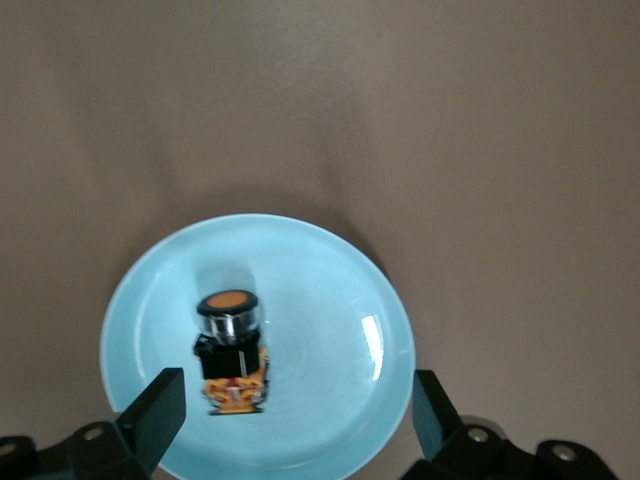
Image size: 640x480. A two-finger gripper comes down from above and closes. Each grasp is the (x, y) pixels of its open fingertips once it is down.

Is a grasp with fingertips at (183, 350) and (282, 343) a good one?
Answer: Yes

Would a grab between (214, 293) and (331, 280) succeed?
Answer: No

